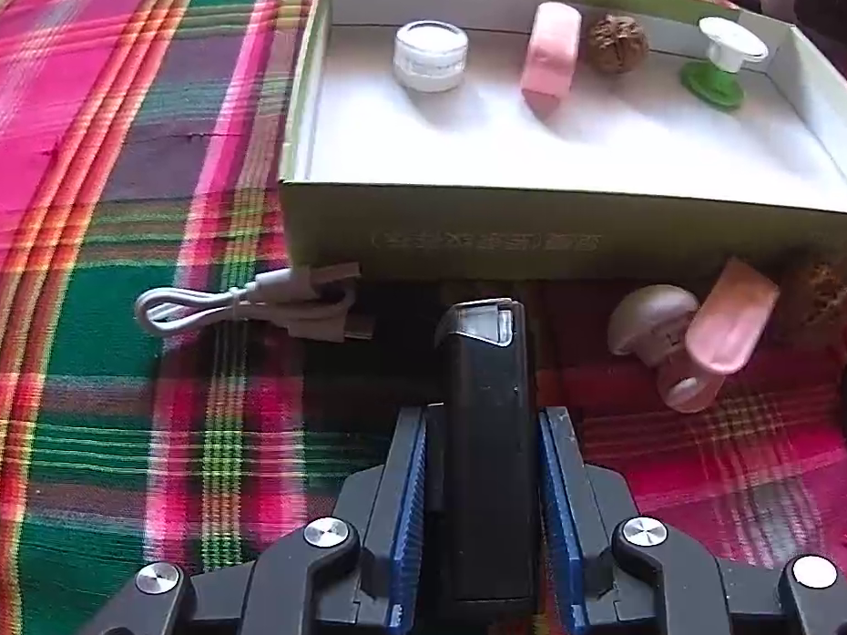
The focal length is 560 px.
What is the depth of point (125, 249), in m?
0.14
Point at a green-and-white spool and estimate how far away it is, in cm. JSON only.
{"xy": [724, 65], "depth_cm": 22.6}
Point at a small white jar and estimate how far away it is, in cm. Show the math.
Pixel: (430, 56)
Edges: (393, 52), (467, 62)
Apparent span = sqrt((467 - 393)^2 + (62 - 52)^2) = 75 px
Real span: about 2.8 cm
Depth = focal length * real span / apparent span = 560 * 2.8 / 75 = 20.9 cm
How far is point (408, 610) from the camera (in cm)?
7.3
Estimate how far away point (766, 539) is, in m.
0.12
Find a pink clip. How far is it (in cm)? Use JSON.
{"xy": [551, 56], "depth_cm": 19.9}
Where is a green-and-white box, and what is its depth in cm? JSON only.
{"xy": [574, 233], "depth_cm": 14.8}
